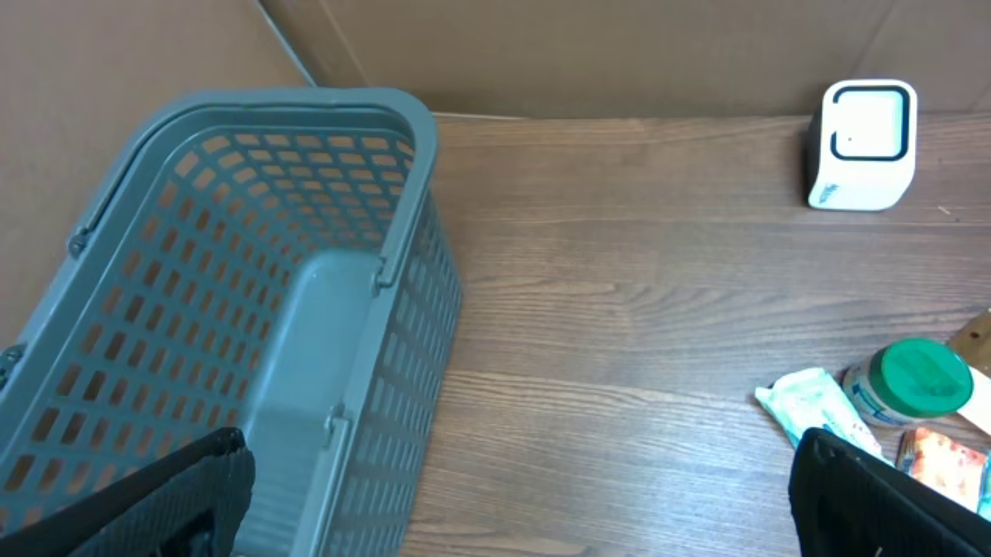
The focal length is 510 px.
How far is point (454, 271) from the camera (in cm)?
55.9
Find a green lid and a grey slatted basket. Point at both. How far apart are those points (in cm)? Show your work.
Green lid: pixel (920, 373), depth ≈ 42.1 cm
Grey slatted basket: pixel (250, 307), depth ≈ 59.4 cm
Offset in the image plane ≈ 65.3 cm
Depth offset = 59.4 - 42.1 = 17.3 cm
Total distance = √(offset in the image plane² + depth offset²) = √(65.3² + 17.3²) = 67.6 cm
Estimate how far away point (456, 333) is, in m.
0.617
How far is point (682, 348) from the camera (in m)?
0.554
